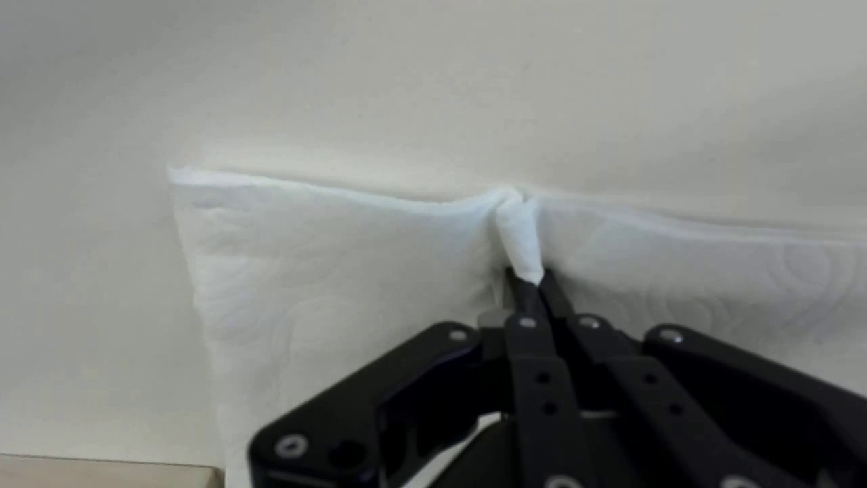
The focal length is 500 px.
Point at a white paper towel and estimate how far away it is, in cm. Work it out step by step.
Location: (332, 268)
Edge pixels: (204, 329), (816, 235)
Apparent size = √((816 - 204)² + (329 - 235)²) = 619 px
Physical size ≈ 20.8 cm
Depth = focal length × physical size / apparent size = 500 × 20.8 / 619 = 16.8 cm
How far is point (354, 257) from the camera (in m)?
0.165
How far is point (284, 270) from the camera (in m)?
0.170
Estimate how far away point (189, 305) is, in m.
0.183
